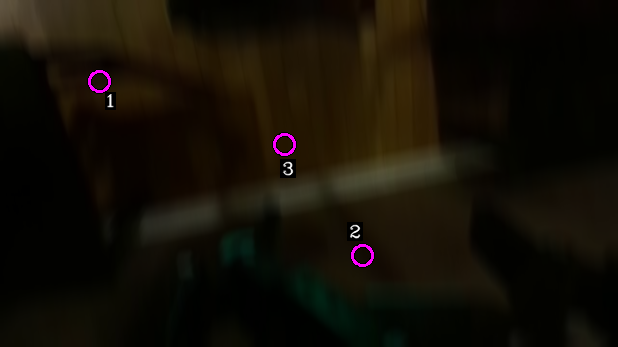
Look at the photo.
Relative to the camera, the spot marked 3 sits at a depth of 96.5 centimeters.
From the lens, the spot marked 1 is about 82.5 centimeters away.
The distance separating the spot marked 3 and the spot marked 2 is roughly 37.8 centimeters.
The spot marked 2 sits 75.3 centimeters from the camera.
